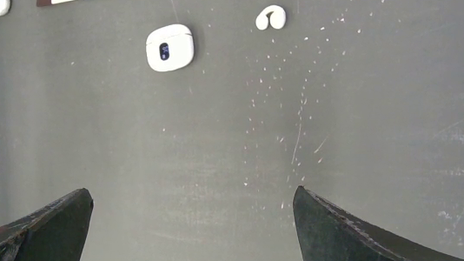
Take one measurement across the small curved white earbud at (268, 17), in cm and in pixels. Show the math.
Physical size ≈ 2.8 cm
Edge pixels: (256, 18), (285, 16)
Size in pixels = √((285 - 256)² + (18 - 16)²) = 29 px
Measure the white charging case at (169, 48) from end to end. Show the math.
Physical size ≈ 4.5 cm
Edge pixels: (164, 27), (175, 69)
Size in pixels = √((175 - 164)² + (69 - 27)²) = 43 px
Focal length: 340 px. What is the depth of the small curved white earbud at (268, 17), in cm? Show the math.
Depth = focal length · physical size / size in pixels = 340 · 2.8 / 29 = 32.8 cm
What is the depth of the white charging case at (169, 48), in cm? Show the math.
Depth = focal length · physical size / size in pixels = 340 · 4.5 / 43 = 35.6 cm
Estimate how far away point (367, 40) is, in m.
0.287
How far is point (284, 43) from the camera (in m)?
0.320
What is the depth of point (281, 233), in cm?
32.6
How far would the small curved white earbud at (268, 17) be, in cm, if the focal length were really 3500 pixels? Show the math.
Depth = focal length · physical size / size in pixels = 3500 · 2.8 / 29 = 337.9 cm
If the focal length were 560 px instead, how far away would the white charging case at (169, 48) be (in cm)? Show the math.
Depth = focal length · physical size / size in pixels = 560 · 4.5 / 43 = 58.6 cm
